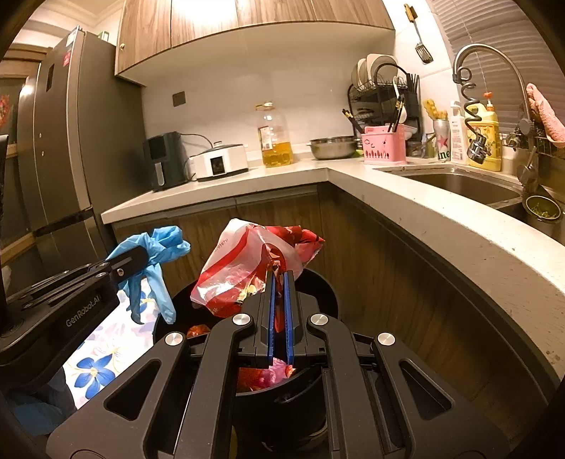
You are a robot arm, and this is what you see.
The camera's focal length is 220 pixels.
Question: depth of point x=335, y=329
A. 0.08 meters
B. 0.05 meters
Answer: A

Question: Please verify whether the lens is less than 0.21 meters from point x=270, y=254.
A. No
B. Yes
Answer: B

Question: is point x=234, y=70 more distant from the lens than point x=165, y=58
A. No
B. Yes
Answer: B

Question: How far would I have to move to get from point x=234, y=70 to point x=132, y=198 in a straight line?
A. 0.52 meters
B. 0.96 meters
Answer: B

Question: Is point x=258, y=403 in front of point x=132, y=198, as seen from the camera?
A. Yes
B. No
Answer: A

